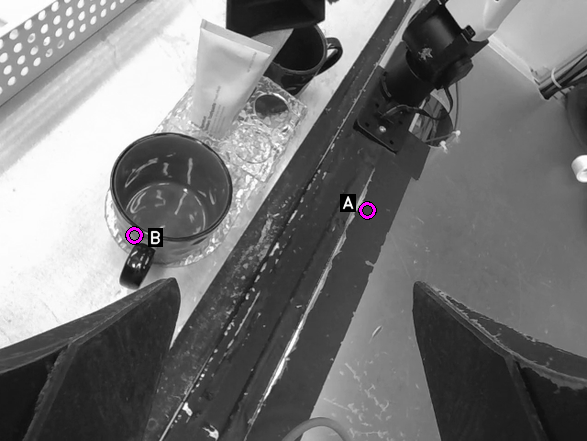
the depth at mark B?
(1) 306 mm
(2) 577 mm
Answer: (1)
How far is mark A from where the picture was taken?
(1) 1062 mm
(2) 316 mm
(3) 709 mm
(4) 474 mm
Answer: (4)
